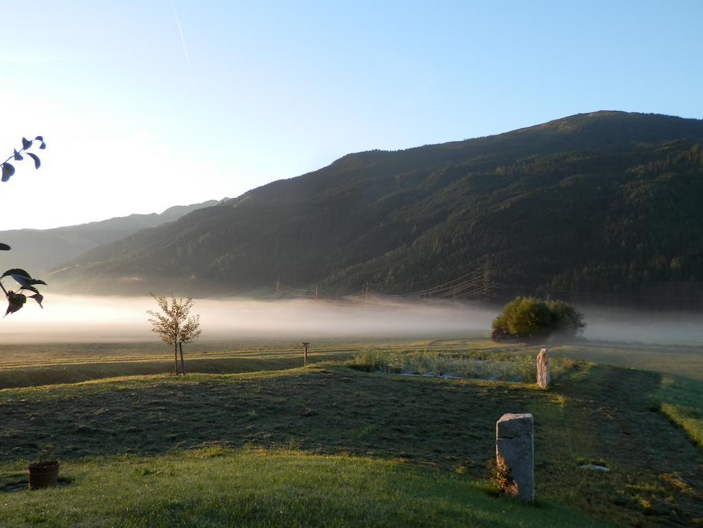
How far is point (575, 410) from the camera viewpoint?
24820 mm

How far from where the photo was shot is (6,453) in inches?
564

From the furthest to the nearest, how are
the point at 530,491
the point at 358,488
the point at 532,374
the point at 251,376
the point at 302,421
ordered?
the point at 532,374, the point at 251,376, the point at 302,421, the point at 530,491, the point at 358,488

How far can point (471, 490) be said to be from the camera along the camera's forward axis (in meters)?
11.9

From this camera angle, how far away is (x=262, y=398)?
2262 cm

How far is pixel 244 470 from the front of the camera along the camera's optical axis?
38.7 feet

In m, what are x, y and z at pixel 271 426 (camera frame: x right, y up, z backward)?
(-2.56, -5.23, -18.49)

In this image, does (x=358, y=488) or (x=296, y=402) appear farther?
(x=296, y=402)

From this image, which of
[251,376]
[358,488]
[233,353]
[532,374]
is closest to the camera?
[358,488]

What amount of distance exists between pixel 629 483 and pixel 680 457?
4438 millimetres

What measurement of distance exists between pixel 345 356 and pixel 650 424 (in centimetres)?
3219

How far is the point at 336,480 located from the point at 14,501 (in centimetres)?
539

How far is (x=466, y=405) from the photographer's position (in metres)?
24.4

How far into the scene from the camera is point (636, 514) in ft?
40.7

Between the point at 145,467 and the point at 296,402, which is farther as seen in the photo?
the point at 296,402

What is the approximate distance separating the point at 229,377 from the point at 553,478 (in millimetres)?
17693

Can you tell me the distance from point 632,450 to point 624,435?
228 cm

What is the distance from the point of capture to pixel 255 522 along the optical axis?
7.53m

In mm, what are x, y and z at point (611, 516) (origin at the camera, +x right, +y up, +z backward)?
(5452, -5306, -12097)

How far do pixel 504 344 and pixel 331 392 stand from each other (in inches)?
1733

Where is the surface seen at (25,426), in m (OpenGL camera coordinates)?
(-9.51, -4.75, -16.79)

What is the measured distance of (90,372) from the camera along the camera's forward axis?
3477 cm

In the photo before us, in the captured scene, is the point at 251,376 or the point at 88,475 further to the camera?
the point at 251,376
